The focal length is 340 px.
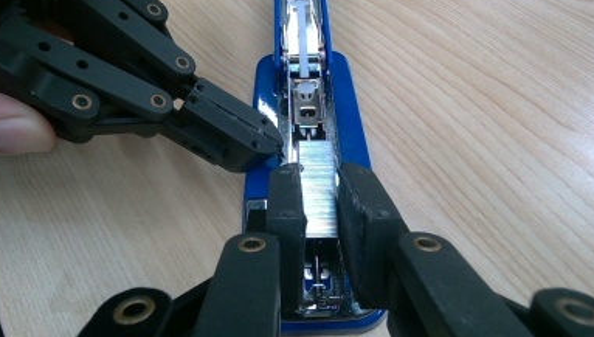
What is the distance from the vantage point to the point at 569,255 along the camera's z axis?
13.9 cm

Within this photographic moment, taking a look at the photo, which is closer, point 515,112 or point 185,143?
point 185,143

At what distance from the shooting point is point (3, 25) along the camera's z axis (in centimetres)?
9.3

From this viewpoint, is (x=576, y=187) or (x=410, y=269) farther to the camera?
(x=576, y=187)

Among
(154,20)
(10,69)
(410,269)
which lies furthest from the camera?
(154,20)

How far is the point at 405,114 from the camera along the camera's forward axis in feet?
0.569

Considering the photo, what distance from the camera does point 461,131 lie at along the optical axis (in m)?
0.168

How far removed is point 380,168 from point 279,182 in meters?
0.082

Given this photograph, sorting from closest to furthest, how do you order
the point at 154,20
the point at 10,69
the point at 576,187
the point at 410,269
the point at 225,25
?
1. the point at 410,269
2. the point at 10,69
3. the point at 154,20
4. the point at 576,187
5. the point at 225,25

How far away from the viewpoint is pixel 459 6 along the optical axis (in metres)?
0.209

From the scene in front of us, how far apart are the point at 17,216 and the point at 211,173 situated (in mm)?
90

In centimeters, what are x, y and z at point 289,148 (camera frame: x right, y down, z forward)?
(-0.3, -0.8, 13.0)

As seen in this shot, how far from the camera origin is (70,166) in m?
0.162

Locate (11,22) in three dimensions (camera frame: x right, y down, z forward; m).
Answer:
(-0.080, -0.041, 0.094)

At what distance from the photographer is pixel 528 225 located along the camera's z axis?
145 millimetres

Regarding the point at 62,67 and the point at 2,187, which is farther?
the point at 2,187

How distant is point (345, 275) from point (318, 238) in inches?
0.53

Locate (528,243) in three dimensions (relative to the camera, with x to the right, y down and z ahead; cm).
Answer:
(9.7, 3.1, 14.2)

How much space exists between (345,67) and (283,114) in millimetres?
50

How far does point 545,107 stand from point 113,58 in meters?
0.201

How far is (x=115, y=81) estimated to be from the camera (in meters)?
0.105

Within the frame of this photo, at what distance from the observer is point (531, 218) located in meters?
0.147

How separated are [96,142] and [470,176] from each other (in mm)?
183
